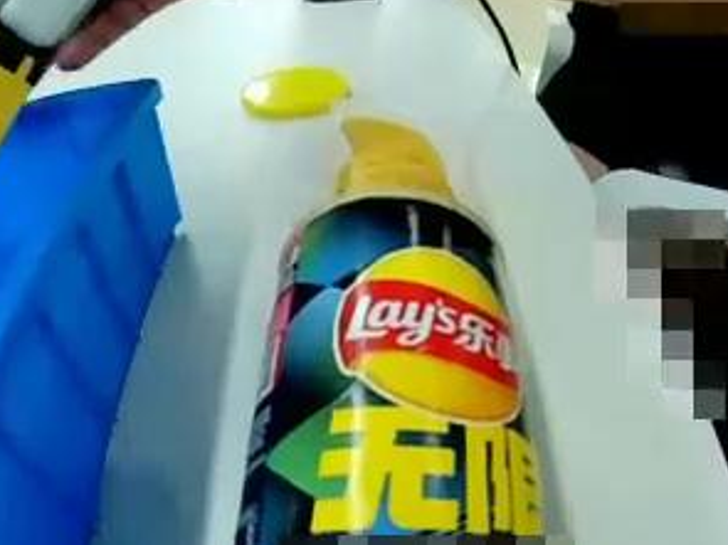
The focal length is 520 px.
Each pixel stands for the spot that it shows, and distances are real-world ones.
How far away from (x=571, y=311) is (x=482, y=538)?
13.6cm

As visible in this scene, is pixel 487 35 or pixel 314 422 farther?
pixel 487 35

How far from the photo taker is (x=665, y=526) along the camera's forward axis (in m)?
0.128

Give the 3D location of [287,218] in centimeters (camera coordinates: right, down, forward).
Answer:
(-3.5, -2.5, 23.8)

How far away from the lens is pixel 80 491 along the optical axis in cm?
12.8

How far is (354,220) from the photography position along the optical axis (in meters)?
0.128

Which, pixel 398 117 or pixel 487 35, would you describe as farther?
pixel 487 35

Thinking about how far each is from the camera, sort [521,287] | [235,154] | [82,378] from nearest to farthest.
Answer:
[82,378], [521,287], [235,154]

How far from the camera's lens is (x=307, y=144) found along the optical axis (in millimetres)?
286

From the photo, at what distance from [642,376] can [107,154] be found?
20.1 centimetres

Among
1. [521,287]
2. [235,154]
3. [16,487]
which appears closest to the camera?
[16,487]

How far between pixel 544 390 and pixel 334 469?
4.25 inches

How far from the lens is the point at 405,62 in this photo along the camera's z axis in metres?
0.379

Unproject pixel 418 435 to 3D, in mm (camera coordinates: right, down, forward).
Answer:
(9, 28, 86)

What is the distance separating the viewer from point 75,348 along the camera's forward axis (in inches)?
5.28

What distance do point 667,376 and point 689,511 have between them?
0.055m

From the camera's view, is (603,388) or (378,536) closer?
(378,536)

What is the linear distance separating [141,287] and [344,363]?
0.124 metres

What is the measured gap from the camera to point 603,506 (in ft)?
0.444

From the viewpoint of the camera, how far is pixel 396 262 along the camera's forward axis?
11.5cm

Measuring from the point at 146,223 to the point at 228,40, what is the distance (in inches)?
12.64

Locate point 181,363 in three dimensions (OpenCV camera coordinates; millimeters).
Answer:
(-67, 31, 179)

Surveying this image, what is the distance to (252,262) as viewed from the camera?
216 mm
